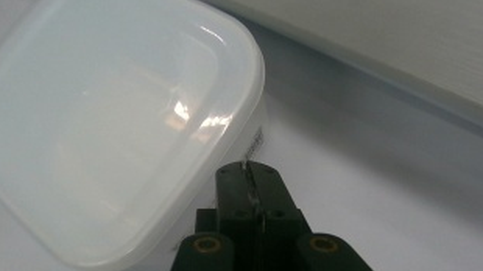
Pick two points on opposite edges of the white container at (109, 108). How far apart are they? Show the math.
Physical size ≈ 11.2 cm
Edges: (13, 212), (208, 7)
Size in pixels = √((208 - 13)² + (212 - 7)²) = 283 px
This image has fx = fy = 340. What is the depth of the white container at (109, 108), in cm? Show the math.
Distance from the camera = focal length · physical size / size in pixels = 340 · 11.2 / 283 = 13.5 cm
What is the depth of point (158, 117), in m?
0.128
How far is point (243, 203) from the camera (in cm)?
8.7
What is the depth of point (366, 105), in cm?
17.2
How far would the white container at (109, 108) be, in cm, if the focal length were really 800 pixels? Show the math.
Distance from the camera = focal length · physical size / size in pixels = 800 · 11.2 / 283 = 31.7 cm
